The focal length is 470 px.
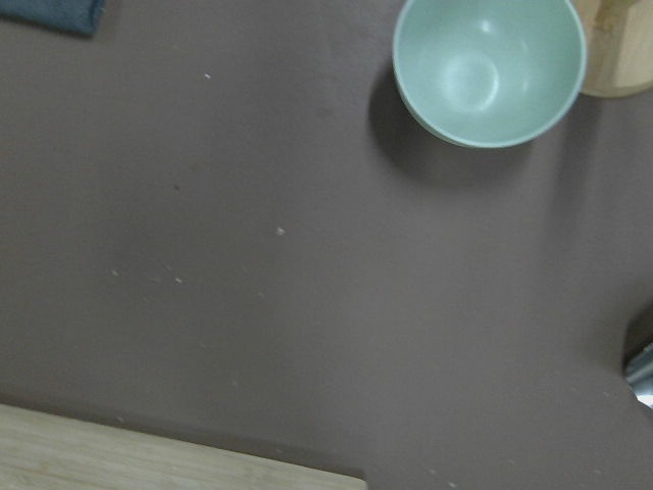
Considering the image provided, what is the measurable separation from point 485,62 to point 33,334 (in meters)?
0.421

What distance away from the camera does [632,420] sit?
0.380 m

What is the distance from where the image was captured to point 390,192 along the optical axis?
38.0 cm

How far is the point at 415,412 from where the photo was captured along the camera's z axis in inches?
14.88

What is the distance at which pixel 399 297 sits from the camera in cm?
37.9

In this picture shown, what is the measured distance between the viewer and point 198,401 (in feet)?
1.235

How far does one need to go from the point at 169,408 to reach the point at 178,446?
30 mm

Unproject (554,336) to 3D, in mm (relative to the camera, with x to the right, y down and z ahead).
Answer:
(183, 75, 380)

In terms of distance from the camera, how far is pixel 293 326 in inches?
14.87

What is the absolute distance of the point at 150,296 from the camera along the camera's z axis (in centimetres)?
37.7

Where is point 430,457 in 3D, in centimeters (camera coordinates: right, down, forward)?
(8.2, 17.2, 37.7)

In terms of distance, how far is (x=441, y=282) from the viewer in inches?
14.95

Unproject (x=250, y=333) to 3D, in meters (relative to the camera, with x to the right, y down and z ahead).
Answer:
(-0.062, 0.072, 0.377)

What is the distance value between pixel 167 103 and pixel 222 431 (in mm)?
266

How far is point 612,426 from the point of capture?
14.95 inches

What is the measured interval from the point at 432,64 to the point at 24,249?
0.356m

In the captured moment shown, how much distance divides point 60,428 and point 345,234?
0.264 m

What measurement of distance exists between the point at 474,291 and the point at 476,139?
120 millimetres
